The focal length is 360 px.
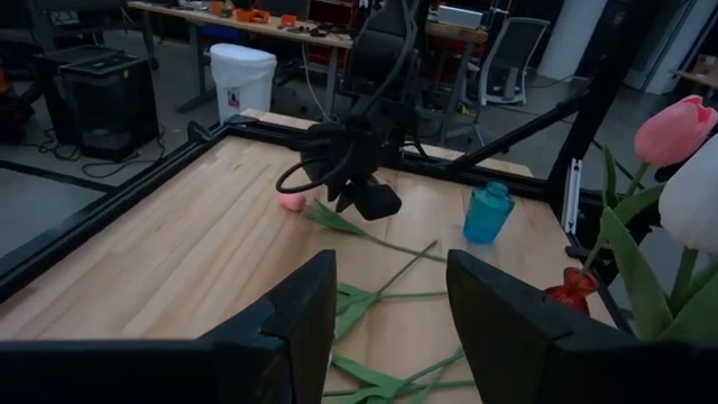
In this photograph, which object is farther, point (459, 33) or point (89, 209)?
point (459, 33)

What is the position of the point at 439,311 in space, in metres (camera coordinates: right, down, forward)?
(0.100, 0.136, 0.466)

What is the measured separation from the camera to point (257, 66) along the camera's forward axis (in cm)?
242.8

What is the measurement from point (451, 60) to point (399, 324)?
3397 millimetres

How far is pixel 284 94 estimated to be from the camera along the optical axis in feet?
11.570

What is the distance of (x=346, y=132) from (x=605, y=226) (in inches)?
10.81

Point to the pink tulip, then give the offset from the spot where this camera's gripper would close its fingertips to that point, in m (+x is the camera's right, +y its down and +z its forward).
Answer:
(293, 202), offset (-0.123, -0.024, 0.495)

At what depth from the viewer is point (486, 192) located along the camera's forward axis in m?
0.584

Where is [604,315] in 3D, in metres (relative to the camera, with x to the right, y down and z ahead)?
(0.341, 0.155, 0.506)

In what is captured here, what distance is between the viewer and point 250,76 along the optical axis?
8.031 ft

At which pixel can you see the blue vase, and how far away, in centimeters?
[487, 213], 57.7 centimeters

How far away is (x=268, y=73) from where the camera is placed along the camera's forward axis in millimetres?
2511

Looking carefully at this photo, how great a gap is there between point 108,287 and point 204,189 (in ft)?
0.778

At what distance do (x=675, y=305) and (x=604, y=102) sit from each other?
24.11 inches

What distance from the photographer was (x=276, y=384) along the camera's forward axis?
2.12 inches

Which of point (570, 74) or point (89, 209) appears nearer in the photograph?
point (89, 209)

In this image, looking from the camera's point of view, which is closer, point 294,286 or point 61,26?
point 294,286

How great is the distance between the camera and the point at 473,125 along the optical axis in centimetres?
331.1

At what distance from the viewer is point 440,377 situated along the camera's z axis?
387 millimetres
